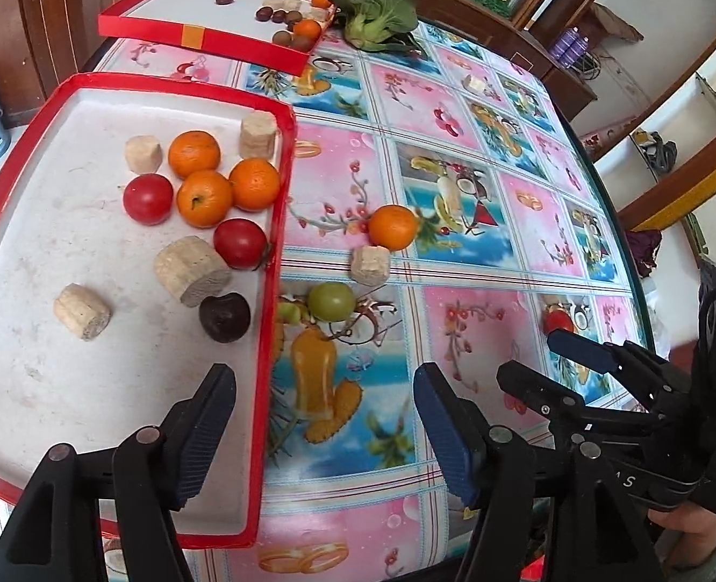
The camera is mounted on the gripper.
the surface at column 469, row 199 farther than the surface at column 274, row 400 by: 13.0cm
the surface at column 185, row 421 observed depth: 7.8cm
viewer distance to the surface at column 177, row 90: 19.7cm
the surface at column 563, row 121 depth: 55.9cm
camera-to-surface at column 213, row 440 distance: 8.8cm
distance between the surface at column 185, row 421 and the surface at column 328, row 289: 12.9cm
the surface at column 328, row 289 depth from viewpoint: 19.8cm
